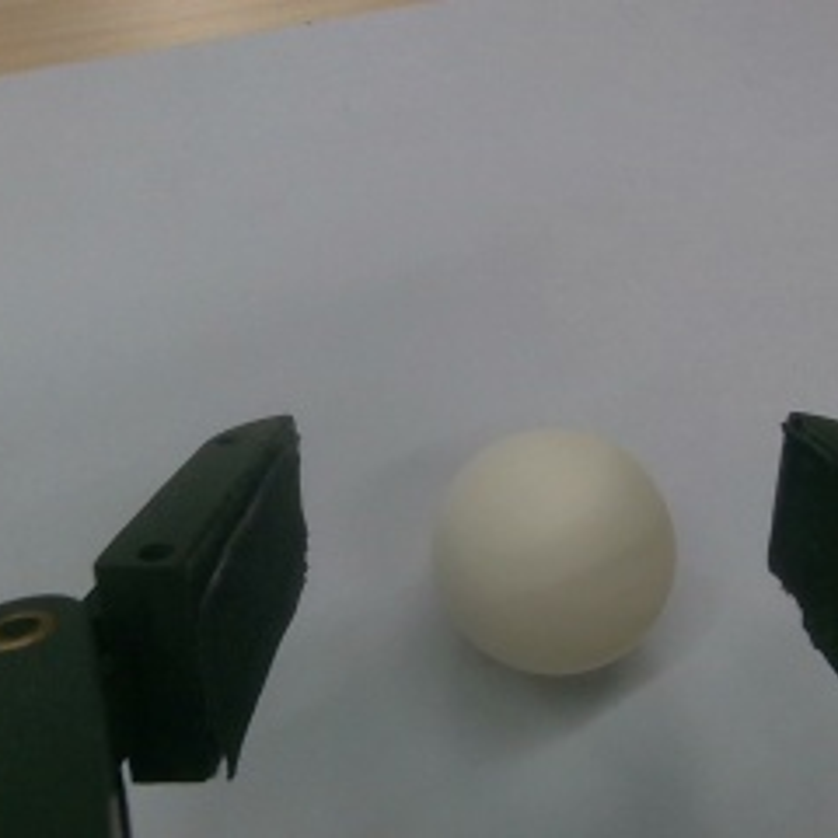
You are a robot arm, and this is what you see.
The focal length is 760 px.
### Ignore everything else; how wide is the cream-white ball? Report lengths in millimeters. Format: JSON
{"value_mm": 38}

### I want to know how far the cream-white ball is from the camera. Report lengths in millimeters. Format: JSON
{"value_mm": 112}

